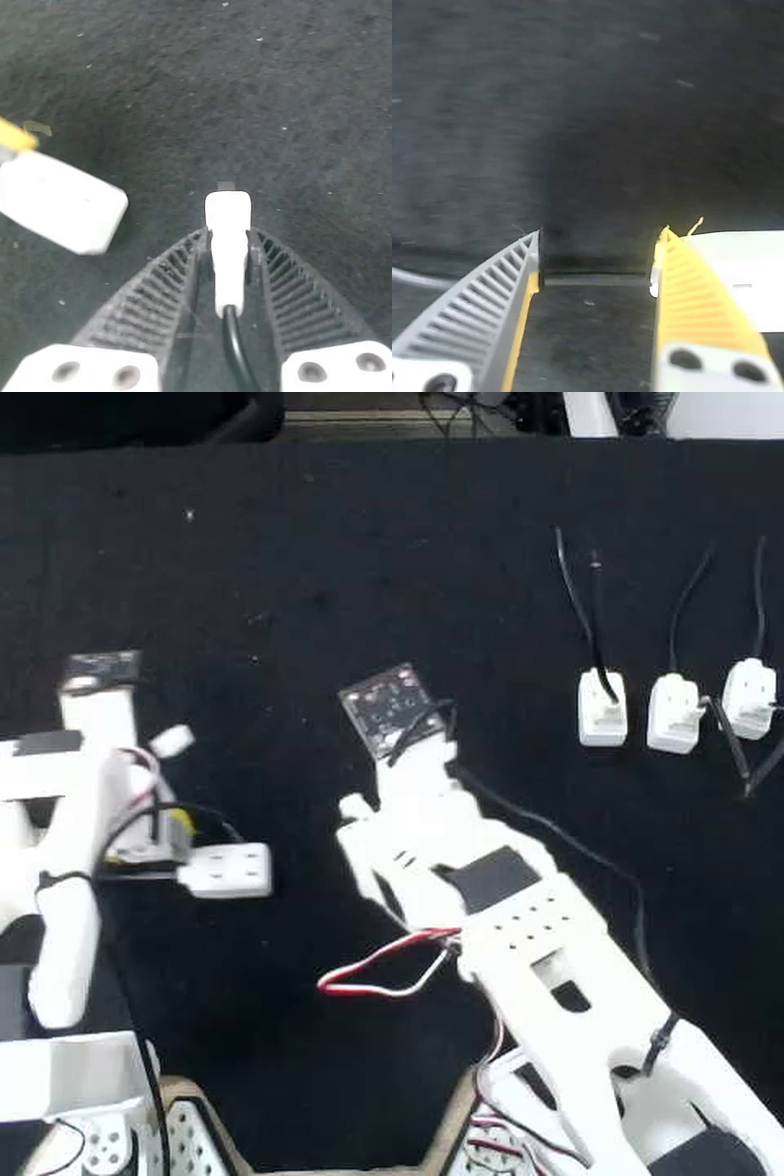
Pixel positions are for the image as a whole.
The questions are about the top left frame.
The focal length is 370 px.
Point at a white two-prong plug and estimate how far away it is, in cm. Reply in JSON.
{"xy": [228, 246], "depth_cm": 12.0}
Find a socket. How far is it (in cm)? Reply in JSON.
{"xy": [60, 212], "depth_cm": 15.7}
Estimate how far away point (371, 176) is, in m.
0.172
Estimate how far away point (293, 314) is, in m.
0.089
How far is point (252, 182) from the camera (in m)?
0.175
